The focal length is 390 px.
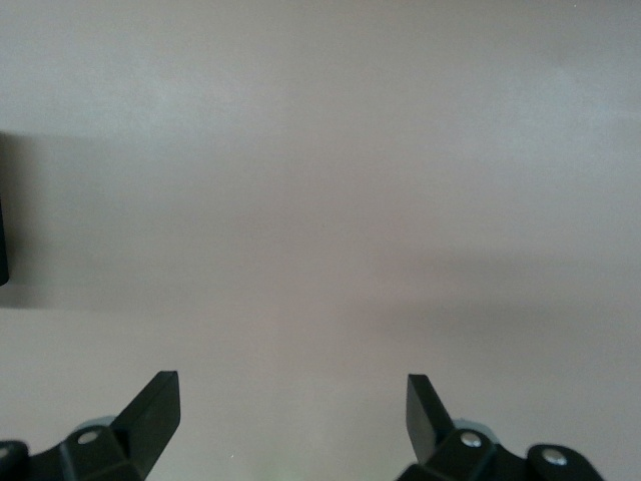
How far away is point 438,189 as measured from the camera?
0.543m

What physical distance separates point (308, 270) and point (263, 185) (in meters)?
0.137

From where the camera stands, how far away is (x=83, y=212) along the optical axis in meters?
0.552

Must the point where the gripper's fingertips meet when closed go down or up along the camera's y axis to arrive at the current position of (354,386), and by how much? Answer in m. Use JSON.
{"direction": "down", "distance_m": 0.165}

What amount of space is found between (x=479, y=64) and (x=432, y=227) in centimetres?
22.6

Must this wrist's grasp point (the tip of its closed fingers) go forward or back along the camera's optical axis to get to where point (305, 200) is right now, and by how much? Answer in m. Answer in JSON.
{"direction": "forward", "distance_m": 0.383}

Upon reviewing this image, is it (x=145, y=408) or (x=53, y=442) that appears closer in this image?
(x=145, y=408)

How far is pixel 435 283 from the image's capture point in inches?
22.43

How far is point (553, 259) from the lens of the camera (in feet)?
1.840

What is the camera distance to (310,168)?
0.538 meters

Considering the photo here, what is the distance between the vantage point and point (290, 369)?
23.55 inches

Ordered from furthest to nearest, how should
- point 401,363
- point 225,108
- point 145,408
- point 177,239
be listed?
1. point 401,363
2. point 177,239
3. point 225,108
4. point 145,408

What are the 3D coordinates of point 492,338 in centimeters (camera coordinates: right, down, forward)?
(25.7, 14.6, 58.6)

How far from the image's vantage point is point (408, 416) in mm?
168

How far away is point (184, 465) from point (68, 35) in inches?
26.07

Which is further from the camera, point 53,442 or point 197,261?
point 53,442

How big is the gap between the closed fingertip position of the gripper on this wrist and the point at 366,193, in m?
0.408

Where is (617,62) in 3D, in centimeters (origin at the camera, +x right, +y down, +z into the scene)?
(38.9, -23.7, 50.9)

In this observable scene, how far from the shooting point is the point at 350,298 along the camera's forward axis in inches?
22.64

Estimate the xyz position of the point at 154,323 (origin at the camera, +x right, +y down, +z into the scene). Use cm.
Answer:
(-25.5, 12.3, 58.5)

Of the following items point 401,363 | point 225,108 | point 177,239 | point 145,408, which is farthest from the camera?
point 401,363

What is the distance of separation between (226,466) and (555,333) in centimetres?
56.4

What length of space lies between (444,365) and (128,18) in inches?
25.97

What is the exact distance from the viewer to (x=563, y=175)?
538 millimetres

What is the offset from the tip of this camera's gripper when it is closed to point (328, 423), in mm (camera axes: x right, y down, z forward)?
(19, 230, 453)

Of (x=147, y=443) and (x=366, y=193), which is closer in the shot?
(x=147, y=443)

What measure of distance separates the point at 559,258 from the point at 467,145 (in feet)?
0.707
